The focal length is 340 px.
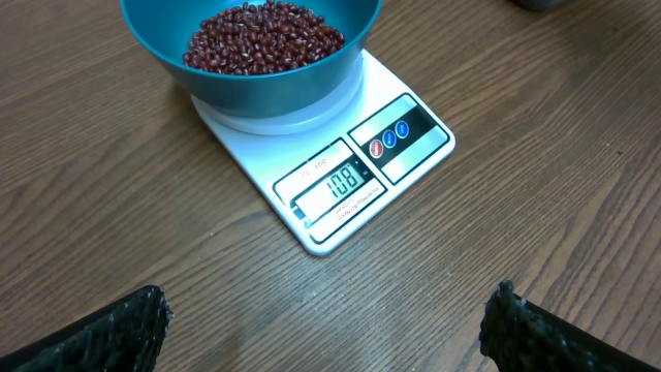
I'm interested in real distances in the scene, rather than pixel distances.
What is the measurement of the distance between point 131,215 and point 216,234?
68 mm

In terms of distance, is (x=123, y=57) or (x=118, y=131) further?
(x=123, y=57)

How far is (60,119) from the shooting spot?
287mm

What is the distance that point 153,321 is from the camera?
3.52 inches

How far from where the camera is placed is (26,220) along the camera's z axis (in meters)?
0.25

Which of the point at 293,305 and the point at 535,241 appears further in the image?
the point at 535,241

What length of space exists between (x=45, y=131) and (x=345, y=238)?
10.61 inches

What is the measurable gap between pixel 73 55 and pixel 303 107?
252mm

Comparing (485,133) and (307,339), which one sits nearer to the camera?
(307,339)

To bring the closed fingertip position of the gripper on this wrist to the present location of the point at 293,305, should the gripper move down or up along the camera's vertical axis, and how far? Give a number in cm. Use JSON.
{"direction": "down", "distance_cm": 4.7}

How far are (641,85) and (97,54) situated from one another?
529 millimetres

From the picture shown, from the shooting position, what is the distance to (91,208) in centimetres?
25.4

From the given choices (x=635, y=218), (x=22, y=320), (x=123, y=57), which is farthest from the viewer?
(x=123, y=57)

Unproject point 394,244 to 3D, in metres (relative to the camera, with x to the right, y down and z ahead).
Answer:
(0.046, 0.042, 0.250)

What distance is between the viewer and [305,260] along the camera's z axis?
242mm

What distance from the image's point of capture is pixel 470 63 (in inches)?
12.96

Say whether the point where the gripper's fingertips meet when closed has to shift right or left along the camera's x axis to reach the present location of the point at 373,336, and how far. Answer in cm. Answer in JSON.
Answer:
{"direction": "right", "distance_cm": 2.9}

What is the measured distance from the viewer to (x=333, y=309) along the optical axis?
0.23 meters

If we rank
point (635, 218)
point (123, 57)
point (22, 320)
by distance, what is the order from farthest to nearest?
point (123, 57) → point (635, 218) → point (22, 320)

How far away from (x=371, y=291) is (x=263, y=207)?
0.10 m

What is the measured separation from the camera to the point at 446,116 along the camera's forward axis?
0.30m

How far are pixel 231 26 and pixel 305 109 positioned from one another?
0.09 meters

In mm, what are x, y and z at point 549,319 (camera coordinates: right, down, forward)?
(49, 30, 74)

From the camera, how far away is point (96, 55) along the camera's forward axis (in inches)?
12.56

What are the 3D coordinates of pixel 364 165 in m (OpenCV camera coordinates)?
(0.024, -0.016, 0.256)

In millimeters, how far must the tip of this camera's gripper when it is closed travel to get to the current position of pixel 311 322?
142

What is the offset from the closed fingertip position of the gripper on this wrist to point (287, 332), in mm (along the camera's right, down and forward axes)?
(-28, 62, 127)
